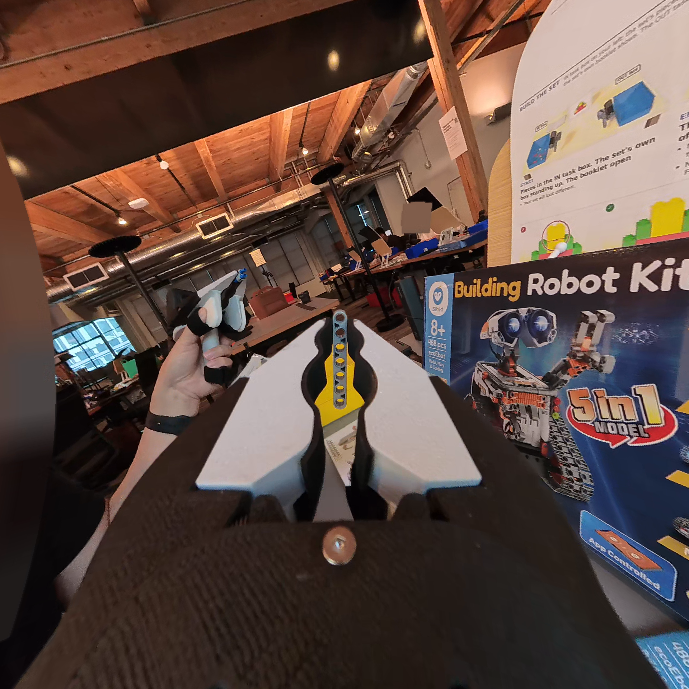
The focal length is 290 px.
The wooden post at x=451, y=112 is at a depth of 299 centimetres.
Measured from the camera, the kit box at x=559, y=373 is 23 centimetres away.
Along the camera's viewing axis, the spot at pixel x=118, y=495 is 39 centimetres out.
